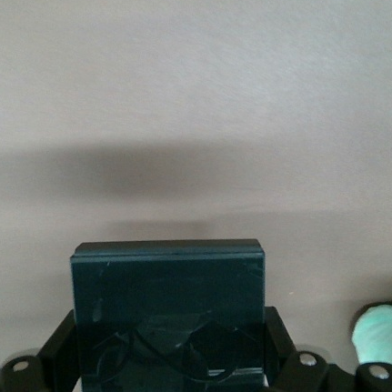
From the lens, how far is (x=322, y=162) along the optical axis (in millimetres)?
194

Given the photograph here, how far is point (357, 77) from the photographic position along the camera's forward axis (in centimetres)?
18.4

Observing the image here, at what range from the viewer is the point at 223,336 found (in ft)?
0.44

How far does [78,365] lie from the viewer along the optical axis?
0.14 m

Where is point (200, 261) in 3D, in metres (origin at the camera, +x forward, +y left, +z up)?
(0.129, -0.002, -0.024)

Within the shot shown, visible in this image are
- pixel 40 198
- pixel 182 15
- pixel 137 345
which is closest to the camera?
pixel 137 345

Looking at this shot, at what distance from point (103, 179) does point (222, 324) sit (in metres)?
0.11

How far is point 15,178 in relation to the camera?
197mm

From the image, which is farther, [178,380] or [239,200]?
[239,200]

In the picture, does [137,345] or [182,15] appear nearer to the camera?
[137,345]

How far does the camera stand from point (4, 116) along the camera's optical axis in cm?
19.0

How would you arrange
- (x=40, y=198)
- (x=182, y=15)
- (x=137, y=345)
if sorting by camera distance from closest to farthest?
(x=137, y=345)
(x=182, y=15)
(x=40, y=198)

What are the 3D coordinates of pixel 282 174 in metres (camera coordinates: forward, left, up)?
(0.196, -0.048, 0.012)

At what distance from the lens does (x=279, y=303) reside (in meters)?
0.21

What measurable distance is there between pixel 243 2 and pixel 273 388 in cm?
17.2

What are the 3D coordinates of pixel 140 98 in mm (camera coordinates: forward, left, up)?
(188, 30, 52)

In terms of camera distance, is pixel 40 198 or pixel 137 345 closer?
pixel 137 345

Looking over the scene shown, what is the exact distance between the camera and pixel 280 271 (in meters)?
0.21

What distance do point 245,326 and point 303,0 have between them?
16.0cm

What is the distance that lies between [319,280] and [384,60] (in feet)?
0.42

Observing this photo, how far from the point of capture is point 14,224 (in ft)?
0.67

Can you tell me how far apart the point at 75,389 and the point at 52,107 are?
0.18 m

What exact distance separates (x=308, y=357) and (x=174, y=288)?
5.0 centimetres
